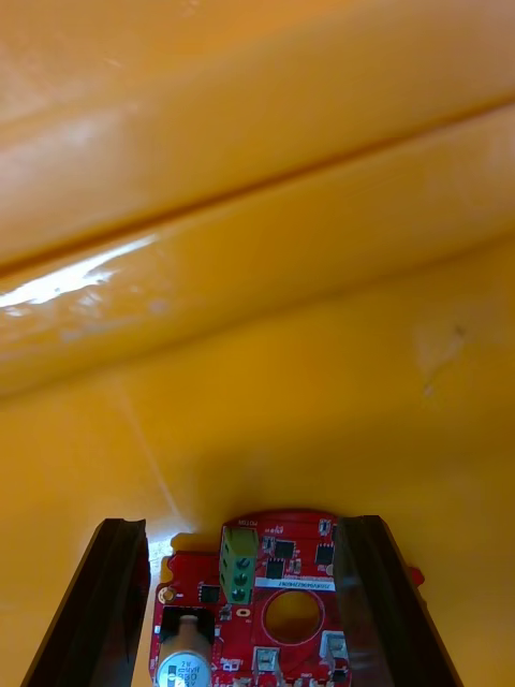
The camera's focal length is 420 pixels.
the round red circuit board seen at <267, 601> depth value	138 mm.
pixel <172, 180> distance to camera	111 mm.
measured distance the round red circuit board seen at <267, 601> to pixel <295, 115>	148 mm.
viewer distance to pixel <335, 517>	137 mm.
